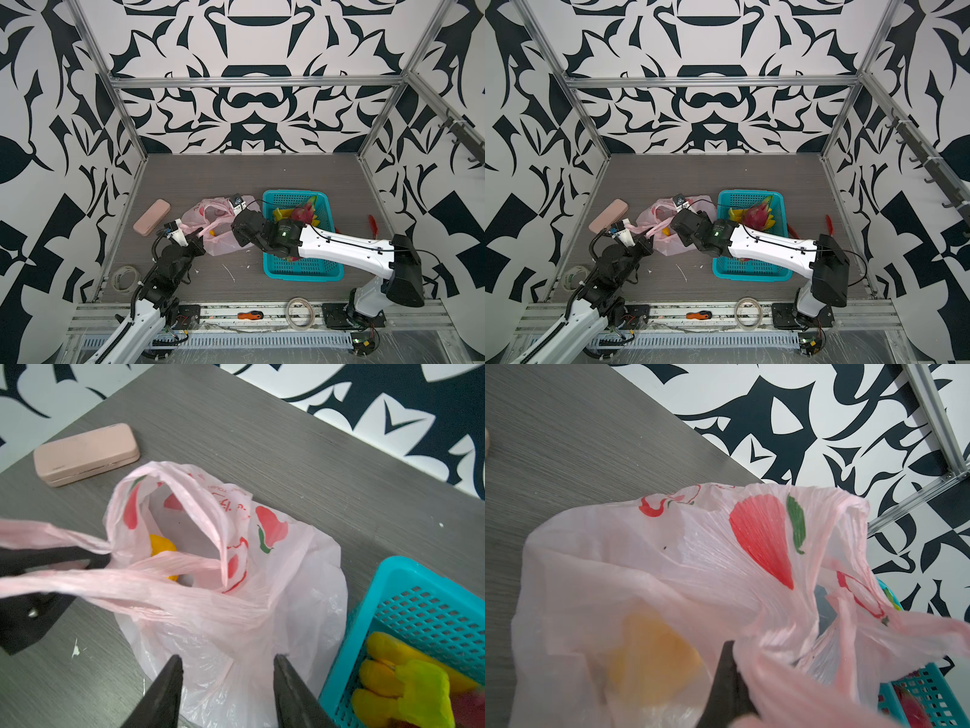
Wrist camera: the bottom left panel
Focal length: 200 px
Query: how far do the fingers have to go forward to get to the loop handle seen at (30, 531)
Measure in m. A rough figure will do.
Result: Close to 0.08 metres.
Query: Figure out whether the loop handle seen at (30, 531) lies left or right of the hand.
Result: Confirmed: left.
